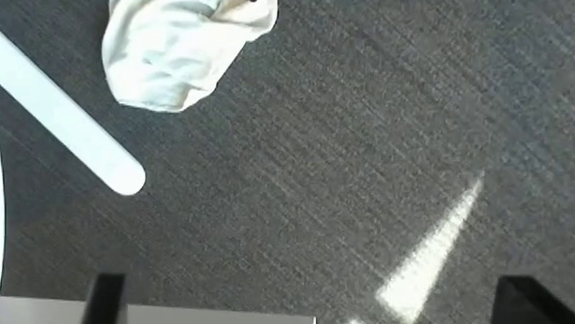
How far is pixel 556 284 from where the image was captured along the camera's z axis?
1.304 meters

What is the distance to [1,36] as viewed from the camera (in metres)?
1.287

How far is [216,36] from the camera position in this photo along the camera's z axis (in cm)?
121.5

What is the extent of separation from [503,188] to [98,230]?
2.589 feet

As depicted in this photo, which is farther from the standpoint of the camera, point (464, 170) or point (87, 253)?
point (87, 253)

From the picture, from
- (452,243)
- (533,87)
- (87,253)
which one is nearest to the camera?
(533,87)

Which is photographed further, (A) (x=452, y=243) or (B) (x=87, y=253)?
(B) (x=87, y=253)

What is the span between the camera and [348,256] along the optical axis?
53.07 inches

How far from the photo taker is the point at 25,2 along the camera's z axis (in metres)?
1.267

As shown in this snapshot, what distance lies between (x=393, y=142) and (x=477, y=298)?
34.6 centimetres

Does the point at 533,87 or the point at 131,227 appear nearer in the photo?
the point at 533,87

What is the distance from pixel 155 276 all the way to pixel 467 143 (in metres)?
0.673

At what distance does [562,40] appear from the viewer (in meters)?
1.156

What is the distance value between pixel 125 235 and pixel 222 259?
21.3 centimetres

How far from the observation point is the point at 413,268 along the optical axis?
133.6 centimetres

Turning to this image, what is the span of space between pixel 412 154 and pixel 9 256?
35.29 inches

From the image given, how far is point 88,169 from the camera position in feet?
4.486

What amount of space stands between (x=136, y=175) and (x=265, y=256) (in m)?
0.305

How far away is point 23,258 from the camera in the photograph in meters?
1.471

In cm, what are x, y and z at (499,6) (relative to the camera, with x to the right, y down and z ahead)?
(32.4, -24.0, 115.0)

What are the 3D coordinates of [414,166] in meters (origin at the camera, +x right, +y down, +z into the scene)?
(0.220, 0.009, 1.263)

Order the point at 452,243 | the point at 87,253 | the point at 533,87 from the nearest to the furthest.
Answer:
the point at 533,87 → the point at 452,243 → the point at 87,253

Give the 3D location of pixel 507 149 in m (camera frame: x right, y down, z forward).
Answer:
(0.363, -0.019, 1.229)
